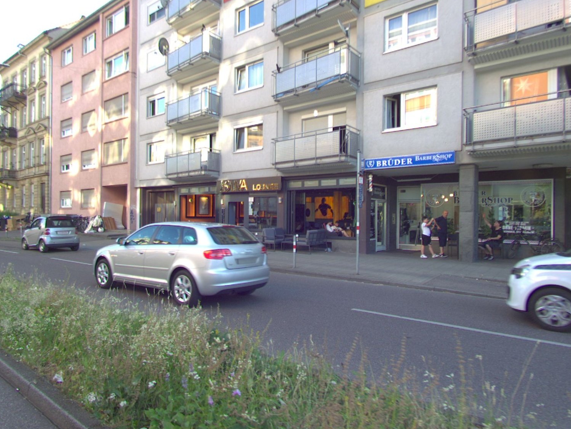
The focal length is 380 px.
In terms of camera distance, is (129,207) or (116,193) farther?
(116,193)

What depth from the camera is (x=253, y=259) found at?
19.6ft

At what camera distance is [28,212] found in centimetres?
3376

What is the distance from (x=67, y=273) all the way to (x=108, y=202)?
1774cm

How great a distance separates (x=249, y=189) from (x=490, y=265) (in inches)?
393

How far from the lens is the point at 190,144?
21258 millimetres

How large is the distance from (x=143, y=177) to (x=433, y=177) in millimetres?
16407

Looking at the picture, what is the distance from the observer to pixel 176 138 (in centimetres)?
2122

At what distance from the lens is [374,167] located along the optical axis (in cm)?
1419

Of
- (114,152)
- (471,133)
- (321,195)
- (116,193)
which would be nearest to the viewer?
(471,133)

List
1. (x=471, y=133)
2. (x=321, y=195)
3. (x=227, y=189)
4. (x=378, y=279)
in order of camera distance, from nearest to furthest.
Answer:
(x=378, y=279) < (x=471, y=133) < (x=227, y=189) < (x=321, y=195)

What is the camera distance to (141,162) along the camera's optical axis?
23.0 meters

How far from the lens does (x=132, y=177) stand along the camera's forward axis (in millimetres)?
23485

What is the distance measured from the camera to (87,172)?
2755 centimetres

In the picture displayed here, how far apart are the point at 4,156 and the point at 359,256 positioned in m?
41.9

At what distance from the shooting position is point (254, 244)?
250 inches

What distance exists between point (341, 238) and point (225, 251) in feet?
33.3

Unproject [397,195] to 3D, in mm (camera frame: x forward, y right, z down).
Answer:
(17296, 4879, -794)

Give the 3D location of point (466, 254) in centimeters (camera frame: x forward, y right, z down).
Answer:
(1281, 574, 124)

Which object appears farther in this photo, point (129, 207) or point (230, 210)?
point (129, 207)

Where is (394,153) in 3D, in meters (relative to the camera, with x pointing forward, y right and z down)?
(13.94, 3.84, -2.09)

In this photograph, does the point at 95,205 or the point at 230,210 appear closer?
the point at 230,210

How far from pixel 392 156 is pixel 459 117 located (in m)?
2.33
